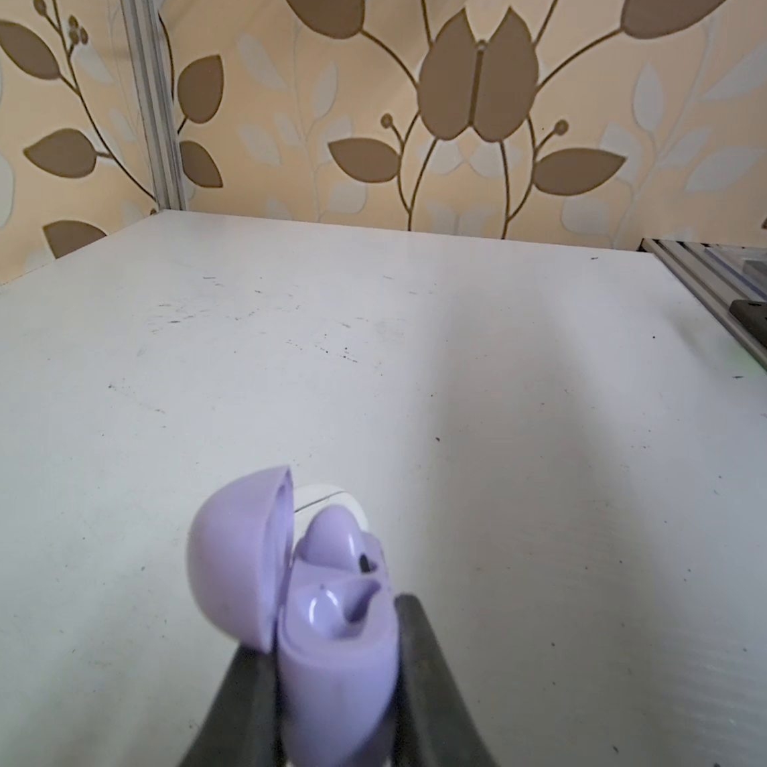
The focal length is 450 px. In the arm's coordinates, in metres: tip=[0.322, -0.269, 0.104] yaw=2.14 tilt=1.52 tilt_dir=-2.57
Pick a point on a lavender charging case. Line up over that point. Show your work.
Lavender charging case: at (307, 603)
Going straight down, the gripper lands at: (337, 623)
Offset right in the image ≈ -0.006 m
Offset up in the image ≈ -0.007 m (as if seen from straight overhead; perspective puts the point's pixel above the landing spot)
Image right, in the arm's axes = (cos(yaw), sin(yaw)) = (cos(2.14), sin(2.14)) = (-0.539, 0.842)
Image up, in the arm's axes = (-sin(yaw), cos(yaw)) = (-0.842, -0.539)
Move = offset right × image right + offset up × image up = -0.006 × (-0.539, 0.842) + (-0.007) × (-0.842, -0.539) = (0.009, -0.001) m
Goal = tip + move = (0.322, -0.269) + (0.009, -0.001) = (0.331, -0.270) m
Distance to move = √(0.009² + (-0.001)²) = 0.009 m
Lined up before the move (within 0.02 m)? 0.009 < 0.02, so yes
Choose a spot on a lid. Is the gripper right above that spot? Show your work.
Lid: at (240, 534)
Going straight down, the gripper lands at: (337, 623)
Offset right in the image ≈ -0.016 m
Offset up in the image ≈ -0.003 m
Image right, in the arm's axes = (cos(yaw), sin(yaw)) = (cos(2.14), sin(2.14)) = (-0.539, 0.842)
Image up, in the arm's axes = (-sin(yaw), cos(yaw)) = (-0.842, -0.539)
Move = offset right × image right + offset up × image up = -0.016 × (-0.539, 0.842) + (-0.003) × (-0.842, -0.539) = (0.011, -0.012) m
Goal = tip + move = (0.322, -0.269) + (0.011, -0.012) = (0.333, -0.281) m
Distance to move = √(0.011² + (-0.012)²) = 0.016 m
Lined up (within 0.02 m)? 0.016 < 0.02, so yes
